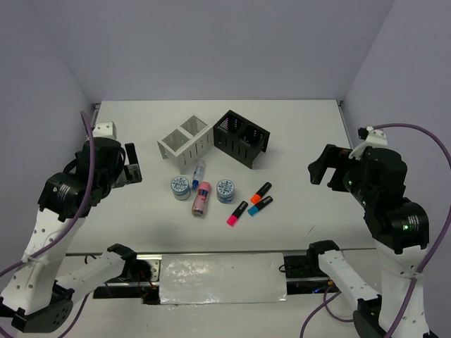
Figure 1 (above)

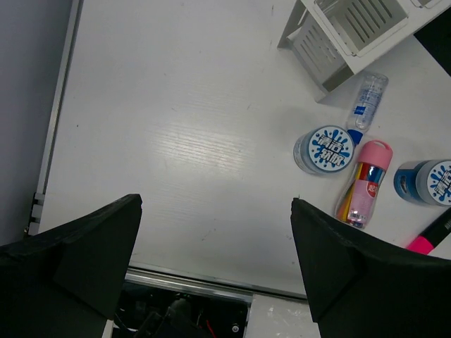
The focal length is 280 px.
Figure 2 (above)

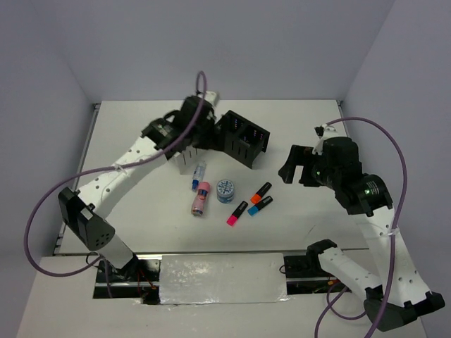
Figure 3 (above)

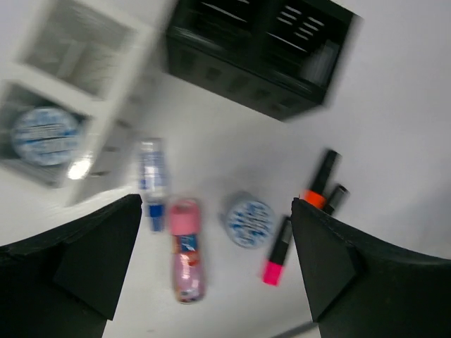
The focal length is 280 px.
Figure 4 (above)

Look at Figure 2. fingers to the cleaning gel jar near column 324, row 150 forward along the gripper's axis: 16.9 centimetres
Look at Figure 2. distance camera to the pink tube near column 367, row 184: 39.0 centimetres
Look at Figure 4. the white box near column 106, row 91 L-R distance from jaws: 10.5 centimetres left
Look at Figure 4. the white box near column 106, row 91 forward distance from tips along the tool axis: 13.6 centimetres
